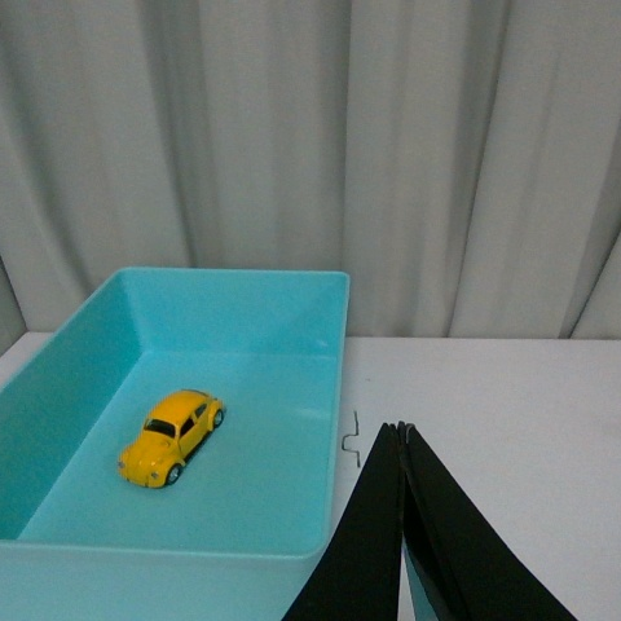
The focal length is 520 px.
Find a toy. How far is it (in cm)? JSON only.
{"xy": [181, 421], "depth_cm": 42.3}
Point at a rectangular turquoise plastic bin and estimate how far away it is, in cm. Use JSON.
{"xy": [236, 531], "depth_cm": 38.1}
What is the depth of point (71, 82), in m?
0.472
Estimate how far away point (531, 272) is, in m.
0.556
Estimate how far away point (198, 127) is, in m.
0.490
